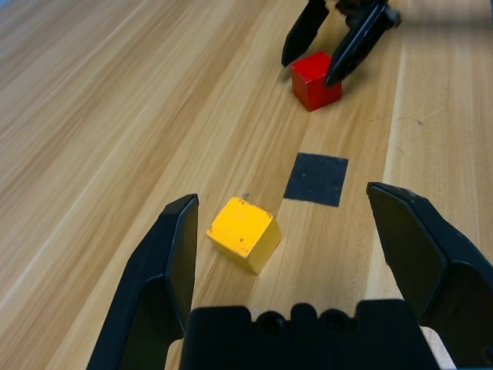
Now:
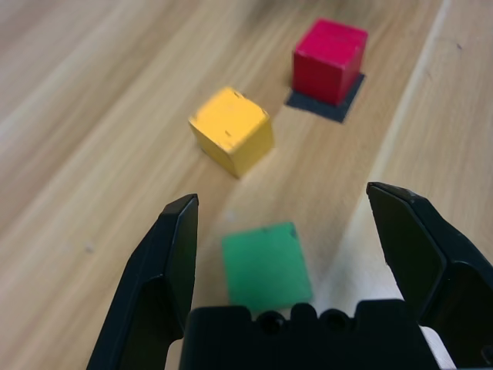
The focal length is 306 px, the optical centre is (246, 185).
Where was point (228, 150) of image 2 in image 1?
[244, 255]
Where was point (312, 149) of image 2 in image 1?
[316, 236]
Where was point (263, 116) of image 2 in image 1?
[269, 219]
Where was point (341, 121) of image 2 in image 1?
[337, 205]
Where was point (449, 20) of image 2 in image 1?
[405, 102]
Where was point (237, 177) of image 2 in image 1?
[255, 273]
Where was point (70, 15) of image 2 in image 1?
[86, 146]
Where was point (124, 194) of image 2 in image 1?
hidden
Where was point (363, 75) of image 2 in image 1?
[346, 160]
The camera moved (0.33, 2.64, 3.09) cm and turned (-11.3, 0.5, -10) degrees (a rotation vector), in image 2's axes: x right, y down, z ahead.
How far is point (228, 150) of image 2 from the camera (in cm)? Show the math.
Match in image 1: (244, 255)
Lens distortion: small
Corrected for the turn = (244, 255) rotated by (11.3, -0.5, 10) degrees = (235, 192)
Shift in y = 192 - 150 = 42 px
Pixels from centre = 192 - 185 = 7 px
Depth = (focal length * move down - pixels from centre * move ahead) / shift = (306 * 2.64 - 7 * 3.09) / 42 = (807.84 - 21.63) / 42 = 786.21 / 42 = 18.7 cm
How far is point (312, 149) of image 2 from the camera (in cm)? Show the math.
Match in image 1: (316, 236)
Lens distortion: small
Corrected for the turn = (316, 236) rotated by (11.3, -0.5, 10) degrees = (308, 186)
Shift in y = 186 - 149 = 37 px
Pixels from centre = 186 - 185 = 1 px
Depth = (focal length * move down - pixels from centre * move ahead) / shift = (306 * 2.64 - 1 * 3.09) / 37 = (807.84 - 3.09) / 37 = 804.75 / 37 = 21.8 cm
